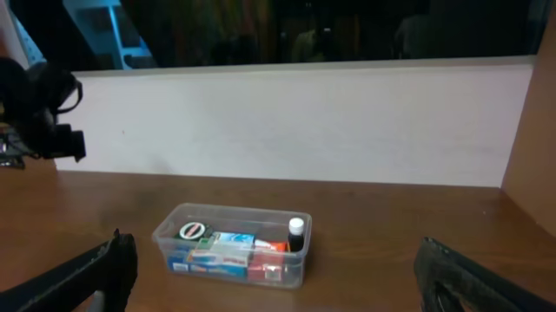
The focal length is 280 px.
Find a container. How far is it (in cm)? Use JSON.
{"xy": [174, 227], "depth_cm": 65.5}
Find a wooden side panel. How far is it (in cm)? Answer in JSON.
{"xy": [534, 130], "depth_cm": 70.7}
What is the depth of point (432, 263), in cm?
8.6
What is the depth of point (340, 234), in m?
0.698
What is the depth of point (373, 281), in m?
0.564
